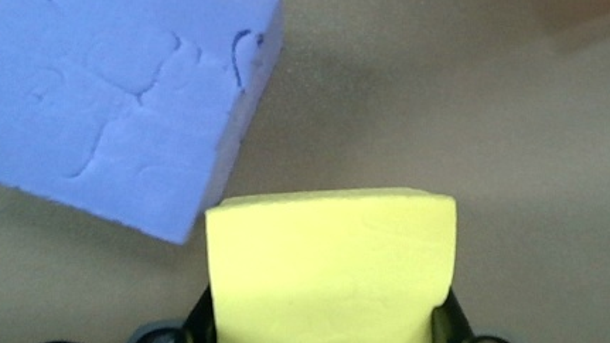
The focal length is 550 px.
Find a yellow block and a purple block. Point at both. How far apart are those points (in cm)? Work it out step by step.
Yellow block: at (330, 279), depth ≈ 12.3 cm
Purple block: at (104, 92), depth ≈ 12.0 cm
Gap in the image plane ≈ 6.5 cm
Depth gap = 12.3 - 12.0 = 0.3 cm
Straight-line distance = √(gap in the image plane² + depth gap²) = √(6.5² + 0.3²) = 6.5 cm
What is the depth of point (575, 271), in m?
0.198
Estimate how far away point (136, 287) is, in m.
0.172
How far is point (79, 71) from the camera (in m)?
0.119
